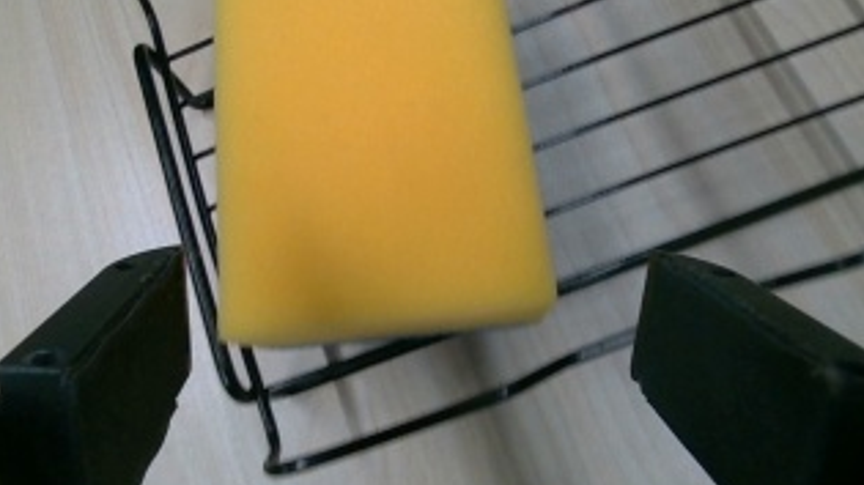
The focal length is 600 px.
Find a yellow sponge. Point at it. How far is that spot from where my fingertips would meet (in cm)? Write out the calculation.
Where the fingertips would meet: pixel (399, 281), depth ~ 11.2 cm
Yellow sponge: pixel (385, 234), depth ~ 12.2 cm
Forward = object depth - fingertip depth = 12.2 - 11.2 = 1.0 cm
Right of the fingertips ~ -0.2 cm
Down from the fingertips ~ -0.9 cm
Straight-line distance = sqrt(forward**2 + right**2 + down**2) = sqrt(1.0**2 + (-0.2)**2 + (-0.9)**2) = 1.4 cm
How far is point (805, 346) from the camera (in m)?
0.062
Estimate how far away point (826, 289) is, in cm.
16.6
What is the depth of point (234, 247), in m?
0.127
